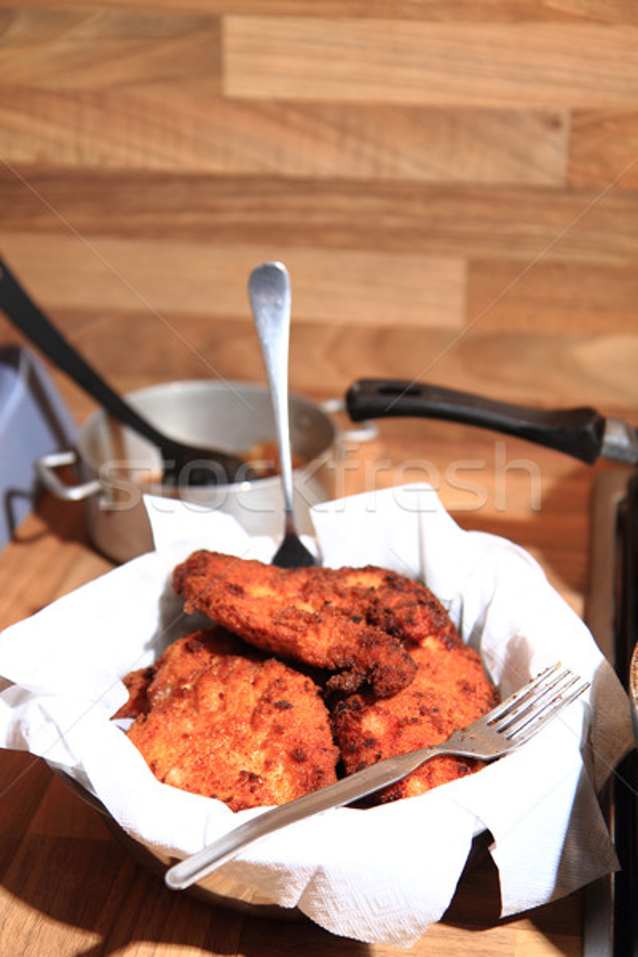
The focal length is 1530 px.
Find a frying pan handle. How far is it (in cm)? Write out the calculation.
Position in the image: (480, 415)
Edges: (346, 393), (602, 437)
Apparent span = sqrt((602 - 346)^2 + (437 - 393)^2) = 260 px
Real span ≈ 13.7 cm
Depth = focal length * real span / apparent span = 1530 * 13.7 / 260 = 80.6 cm
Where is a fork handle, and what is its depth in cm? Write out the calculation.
Position in the image: (299, 812)
Edges: (165, 879), (448, 748)
Apparent span = sqrt((448 - 165)^2 + (879 - 748)^2) = 312 px
Real span ≈ 12.4 cm
Depth = focal length * real span / apparent span = 1530 * 12.4 / 312 = 60.8 cm
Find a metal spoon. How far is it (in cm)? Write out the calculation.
Position in the image: (278, 382)
Edges: (268, 263), (294, 567)
Apparent span = sqrt((294 - 268)^2 + (567 - 263)^2) = 305 px
Real span ≈ 15.4 cm
Depth = focal length * real span / apparent span = 1530 * 15.4 / 305 = 77.3 cm
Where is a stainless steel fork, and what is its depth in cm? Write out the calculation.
Position in the image: (397, 766)
Edges: (165, 878), (586, 683)
Apparent span = sqrt((586 - 165)^2 + (878 - 683)^2) = 464 px
Real span ≈ 19.8 cm
Depth = focal length * real span / apparent span = 1530 * 19.8 / 464 = 65.3 cm
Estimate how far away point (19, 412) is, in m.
0.94
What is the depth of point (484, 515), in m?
0.94
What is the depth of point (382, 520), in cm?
77.7
